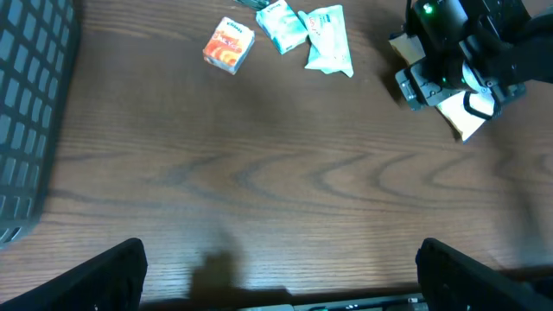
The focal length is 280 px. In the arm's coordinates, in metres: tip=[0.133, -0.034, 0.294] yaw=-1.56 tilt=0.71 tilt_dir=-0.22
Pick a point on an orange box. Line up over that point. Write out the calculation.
Orange box: pixel (233, 38)
Where the gripper would land: (234, 231)
Error right in the image ≈ -0.015 m
Error up in the image ≈ 0.281 m
Image right, in the arm's axes = (cos(yaw), sin(yaw)) = (cos(-1.56), sin(-1.56)) = (0.011, -1.000)
Image up, in the arm's axes = (-sin(yaw), cos(yaw)) = (1.000, 0.011)
Move = error right × image right + error up × image up = -0.015 × (0.011, -1.000) + 0.281 × (1.000, 0.011) = (0.281, 0.018) m
Goal = tip + move = (0.133, -0.034) + (0.281, 0.018) = (0.414, -0.016) m
Length of the move = √(0.281² + 0.018²) = 0.282 m
Lined up before moving (within 0.02 m)? 0.282 ≥ 0.02, so no
